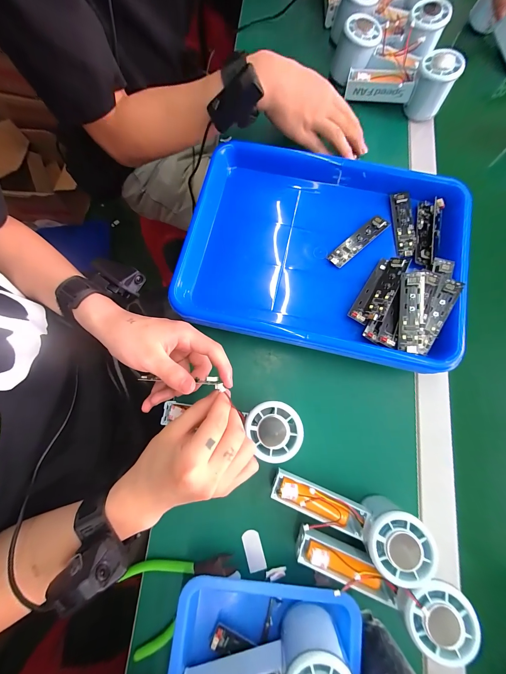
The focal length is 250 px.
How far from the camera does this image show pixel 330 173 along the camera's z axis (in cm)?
34.1

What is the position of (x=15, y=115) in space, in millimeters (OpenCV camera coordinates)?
(-862, -804, 920)

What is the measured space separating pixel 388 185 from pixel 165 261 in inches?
26.82

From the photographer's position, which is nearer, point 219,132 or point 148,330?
point 148,330

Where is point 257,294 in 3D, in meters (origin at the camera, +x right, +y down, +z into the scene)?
(0.005, -0.054, 0.322)

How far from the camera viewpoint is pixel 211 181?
335mm

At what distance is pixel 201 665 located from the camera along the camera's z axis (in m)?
0.244

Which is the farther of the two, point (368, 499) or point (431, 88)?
point (431, 88)

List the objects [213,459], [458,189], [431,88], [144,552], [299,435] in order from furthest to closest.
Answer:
1. [431,88]
2. [458,189]
3. [144,552]
4. [299,435]
5. [213,459]

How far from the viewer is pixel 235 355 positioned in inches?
12.91

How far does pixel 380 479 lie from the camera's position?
0.954 feet

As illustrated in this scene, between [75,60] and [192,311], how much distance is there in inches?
12.97

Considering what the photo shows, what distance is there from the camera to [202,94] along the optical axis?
33.9 cm

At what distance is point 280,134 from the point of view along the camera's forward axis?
369 mm

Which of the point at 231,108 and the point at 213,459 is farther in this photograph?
the point at 231,108

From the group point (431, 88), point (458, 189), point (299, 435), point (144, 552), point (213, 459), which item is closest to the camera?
point (213, 459)

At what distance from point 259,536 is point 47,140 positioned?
4.756 ft

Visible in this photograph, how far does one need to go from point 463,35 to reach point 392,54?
277 millimetres

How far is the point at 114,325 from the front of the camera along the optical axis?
0.257 meters

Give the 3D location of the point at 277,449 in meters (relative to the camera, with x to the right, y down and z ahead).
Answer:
(0.024, 0.111, 0.250)

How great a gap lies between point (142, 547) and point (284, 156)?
51.1 cm

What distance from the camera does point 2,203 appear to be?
30.4 centimetres

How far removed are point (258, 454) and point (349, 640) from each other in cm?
18.5
